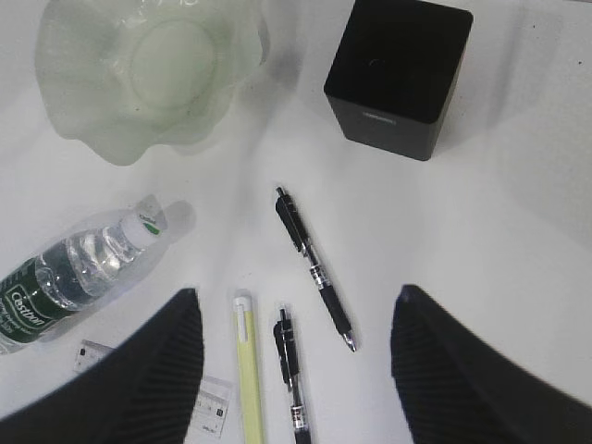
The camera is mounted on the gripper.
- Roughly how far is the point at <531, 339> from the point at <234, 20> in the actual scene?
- Approximately 14.4 inches
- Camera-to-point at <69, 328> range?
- Approximately 17.1 inches
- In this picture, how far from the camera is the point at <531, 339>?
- Approximately 13.2 inches
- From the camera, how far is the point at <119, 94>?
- Approximately 17.9 inches
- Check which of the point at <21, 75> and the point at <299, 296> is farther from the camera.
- The point at <21, 75>
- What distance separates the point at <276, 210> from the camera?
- Approximately 15.5 inches
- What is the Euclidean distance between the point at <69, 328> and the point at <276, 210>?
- Approximately 9.1 inches
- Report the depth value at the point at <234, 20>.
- Approximately 16.8 inches
